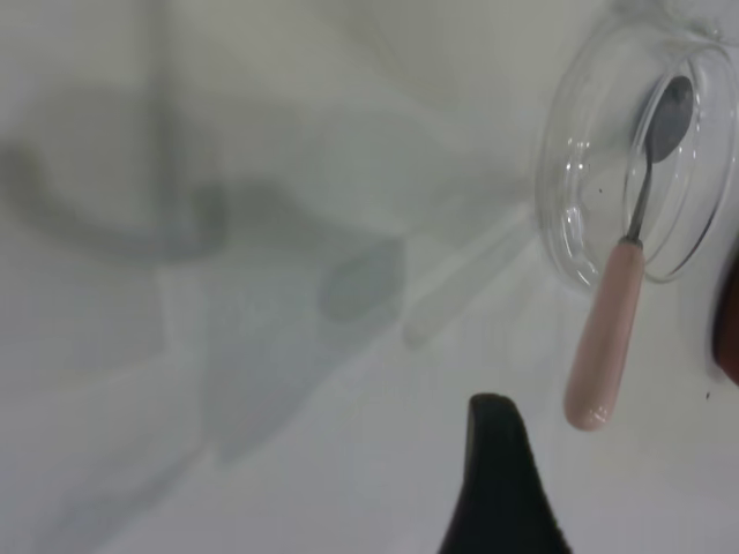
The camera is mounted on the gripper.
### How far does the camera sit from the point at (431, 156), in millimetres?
around 181 mm

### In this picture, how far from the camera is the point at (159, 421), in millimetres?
around 146 mm

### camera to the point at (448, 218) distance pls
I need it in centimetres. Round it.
around 19 cm

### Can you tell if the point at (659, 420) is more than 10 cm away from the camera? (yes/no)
yes

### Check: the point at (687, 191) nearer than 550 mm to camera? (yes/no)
yes

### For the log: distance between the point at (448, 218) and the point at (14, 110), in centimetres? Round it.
around 11 cm

